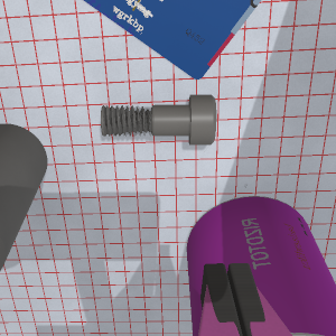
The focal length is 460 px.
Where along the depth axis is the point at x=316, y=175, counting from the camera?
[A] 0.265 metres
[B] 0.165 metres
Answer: A
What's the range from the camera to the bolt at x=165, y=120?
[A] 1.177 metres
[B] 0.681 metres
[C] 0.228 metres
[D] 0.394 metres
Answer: C
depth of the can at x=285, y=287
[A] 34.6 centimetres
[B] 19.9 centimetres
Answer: B
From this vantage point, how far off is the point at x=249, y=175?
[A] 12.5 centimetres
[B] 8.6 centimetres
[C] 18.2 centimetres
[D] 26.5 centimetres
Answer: D
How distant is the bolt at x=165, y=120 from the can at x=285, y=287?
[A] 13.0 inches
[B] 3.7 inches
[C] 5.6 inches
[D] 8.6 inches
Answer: B
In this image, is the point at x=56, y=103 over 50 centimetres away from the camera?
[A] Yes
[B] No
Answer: B
